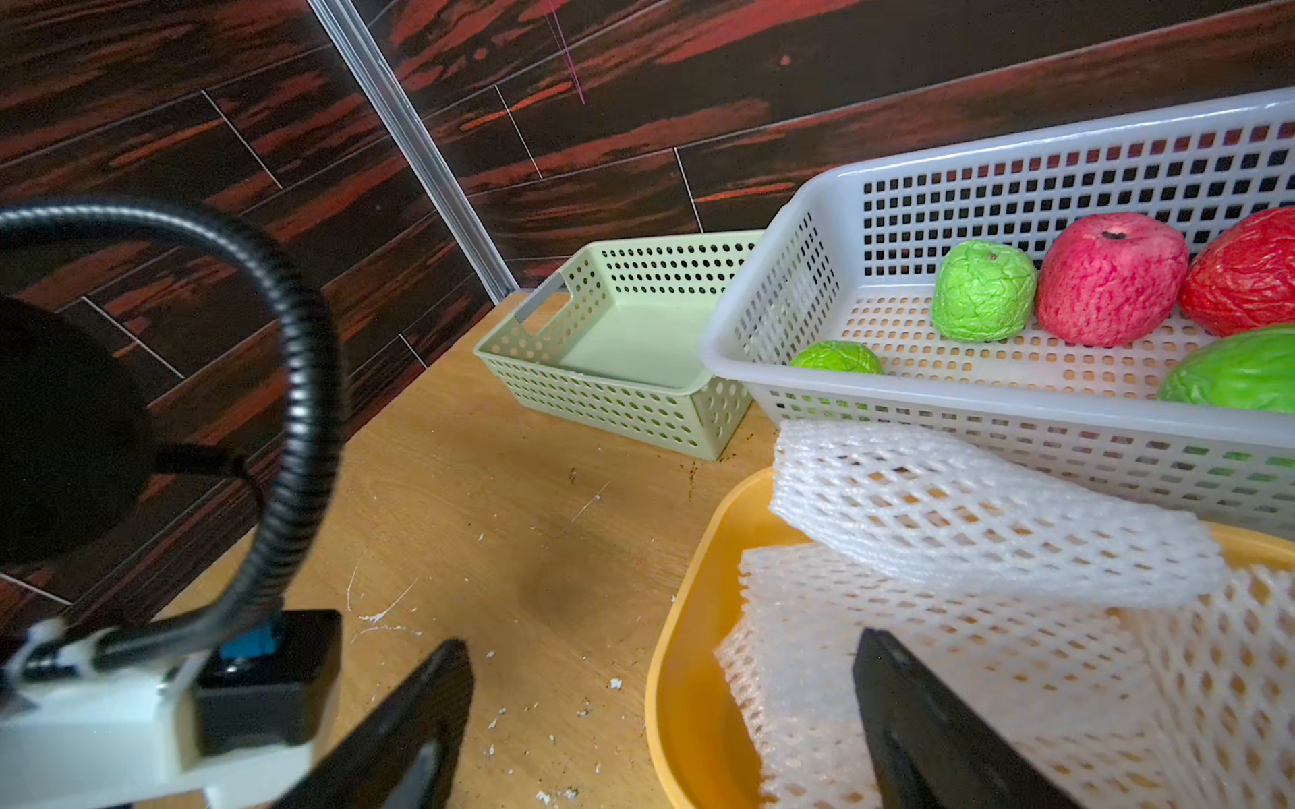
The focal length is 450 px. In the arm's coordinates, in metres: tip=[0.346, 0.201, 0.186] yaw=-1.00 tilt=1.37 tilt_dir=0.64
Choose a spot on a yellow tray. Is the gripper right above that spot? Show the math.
Yellow tray: at (703, 751)
Spot straight below the gripper: below the picture
Error right in the picture ≈ -0.028 m
Error up in the picture ≈ 0.024 m
Picture right, in the arm's axes = (cos(yaw), sin(yaw)) = (cos(-1.00), sin(-1.00)) = (0.540, -0.841)
Picture up, in the arm's axes = (-sin(yaw), cos(yaw)) = (0.841, 0.540)
Move = error right · picture right + error up · picture up = -0.028 · (0.540, -0.841) + 0.024 · (0.841, 0.540) = (0.005, 0.037) m
Goal = tip + move = (0.346, 0.201) + (0.005, 0.037) = (0.351, 0.238) m
Length of the move = √(0.005² + 0.037²) = 0.037 m
Lined up (within 0.02 m)? 0.037 ≥ 0.02, so no
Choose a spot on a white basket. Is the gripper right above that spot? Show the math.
White basket: at (838, 279)
Spot straight below the gripper: below the picture
Error right in the picture ≈ 0.135 m
Error up in the picture ≈ 0.365 m
Picture right, in the arm's axes = (cos(yaw), sin(yaw)) = (cos(-1.00), sin(-1.00)) = (0.540, -0.841)
Picture up, in the arm's axes = (-sin(yaw), cos(yaw)) = (0.841, 0.540)
Move = error right · picture right + error up · picture up = 0.135 · (0.540, -0.841) + 0.365 · (0.841, 0.540) = (0.380, 0.084) m
Goal = tip + move = (0.346, 0.201) + (0.380, 0.084) = (0.726, 0.285) m
Length of the move = √(0.380² + 0.084²) = 0.389 m
Lined up (within 0.02 m)? 0.389 ≥ 0.02, so no
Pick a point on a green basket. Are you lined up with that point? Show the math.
Green basket: at (641, 397)
Spot straight below the gripper: below the picture
Error right in the picture ≈ -0.052 m
Error up in the picture ≈ 0.234 m
Picture right, in the arm's axes = (cos(yaw), sin(yaw)) = (cos(-1.00), sin(-1.00)) = (0.540, -0.841)
Picture up, in the arm's axes = (-sin(yaw), cos(yaw)) = (0.841, 0.540)
Move = error right · picture right + error up · picture up = -0.052 · (0.540, -0.841) + 0.234 · (0.841, 0.540) = (0.169, 0.170) m
Goal = tip + move = (0.346, 0.201) + (0.169, 0.170) = (0.515, 0.371) m
Length of the move = √(0.169² + 0.170²) = 0.240 m
Lined up (within 0.02 m)? 0.240 ≥ 0.02, so no
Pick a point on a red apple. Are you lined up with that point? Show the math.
Red apple: at (1113, 274)
Spot straight below the gripper: below the picture
Error right in the picture ≈ 0.252 m
Error up in the picture ≈ 0.213 m
Picture right, in the arm's axes = (cos(yaw), sin(yaw)) = (cos(-1.00), sin(-1.00)) = (0.540, -0.841)
Picture up, in the arm's axes = (-sin(yaw), cos(yaw)) = (0.841, 0.540)
Move = error right · picture right + error up · picture up = 0.252 · (0.540, -0.841) + 0.213 · (0.841, 0.540) = (0.315, -0.097) m
Goal = tip + move = (0.346, 0.201) + (0.315, -0.097) = (0.661, 0.104) m
Length of the move = √(0.315² + (-0.097)²) = 0.330 m
Lined up (within 0.02 m)? 0.330 ≥ 0.02, so no
